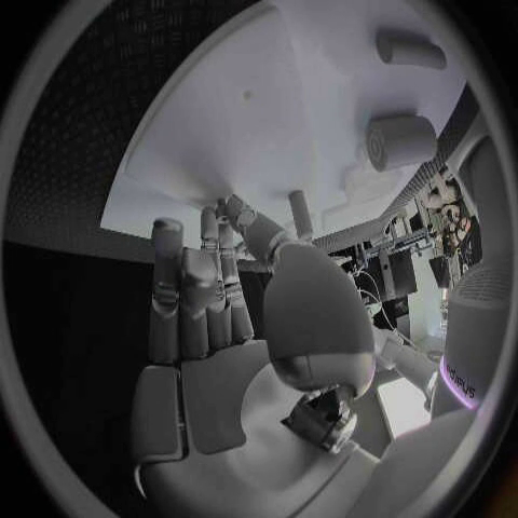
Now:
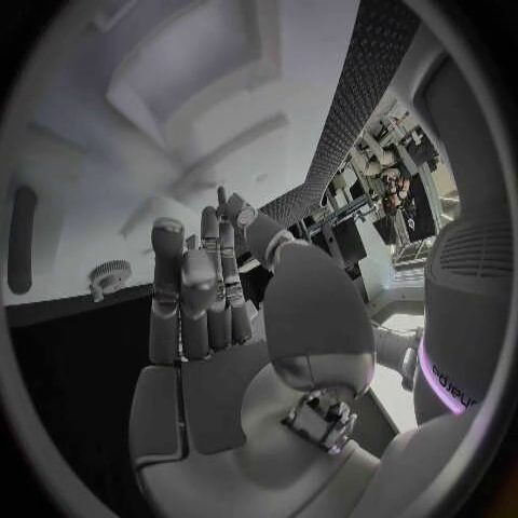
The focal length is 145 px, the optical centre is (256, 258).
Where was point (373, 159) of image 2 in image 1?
[436, 191]
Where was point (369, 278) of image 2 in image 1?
[416, 319]
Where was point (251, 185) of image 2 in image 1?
[354, 217]
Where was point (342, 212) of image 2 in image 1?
[400, 241]
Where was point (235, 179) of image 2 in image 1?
[350, 214]
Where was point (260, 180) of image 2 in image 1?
[359, 215]
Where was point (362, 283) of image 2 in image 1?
[408, 322]
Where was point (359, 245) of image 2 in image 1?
[412, 279]
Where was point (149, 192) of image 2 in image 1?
[317, 211]
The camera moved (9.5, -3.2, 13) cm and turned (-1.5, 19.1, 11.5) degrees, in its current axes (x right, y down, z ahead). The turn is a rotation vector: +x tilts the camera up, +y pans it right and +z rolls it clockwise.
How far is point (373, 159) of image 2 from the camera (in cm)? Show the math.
Match in image 1: (436, 191)
Lens distortion: too large to triangulate
Depth by eye ≈ 163.9 cm
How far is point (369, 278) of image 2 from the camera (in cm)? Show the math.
Match in image 1: (416, 319)
Lens distortion: too large to triangulate
Depth by eye ≈ 311.5 cm
